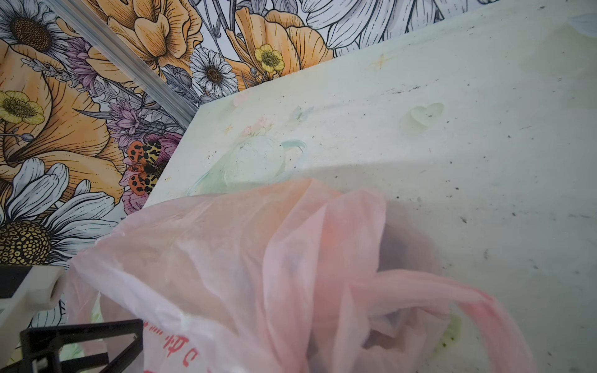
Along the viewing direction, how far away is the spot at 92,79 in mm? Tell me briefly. 489 mm from the camera.
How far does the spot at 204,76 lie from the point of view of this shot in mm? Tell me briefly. I'd estimate 541 mm.
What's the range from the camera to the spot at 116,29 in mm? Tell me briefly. It's 487 mm away.
